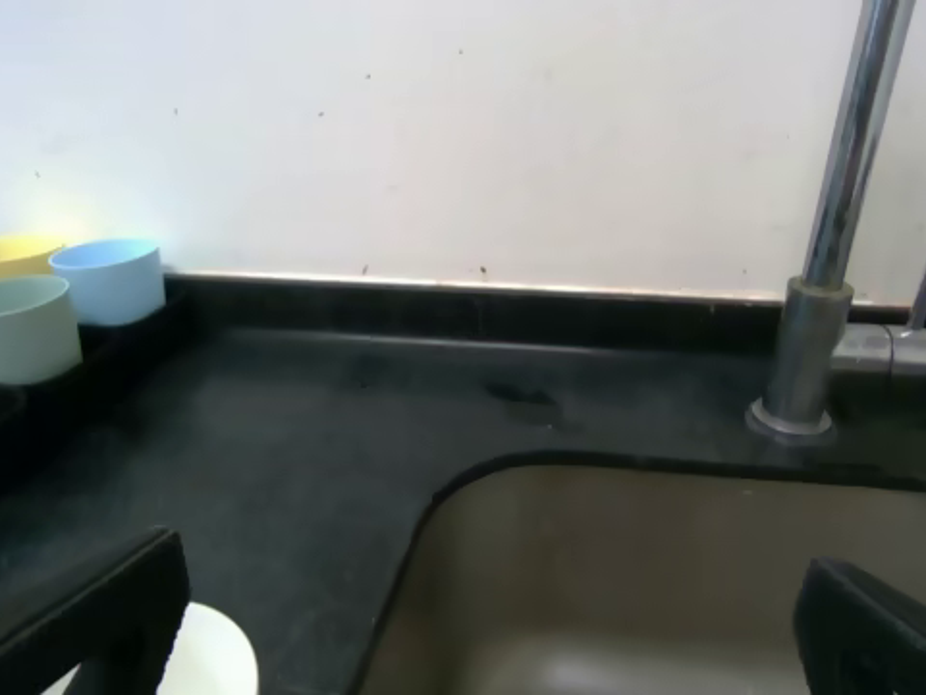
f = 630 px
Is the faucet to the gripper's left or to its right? right
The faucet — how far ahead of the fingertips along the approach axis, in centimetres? 27.5
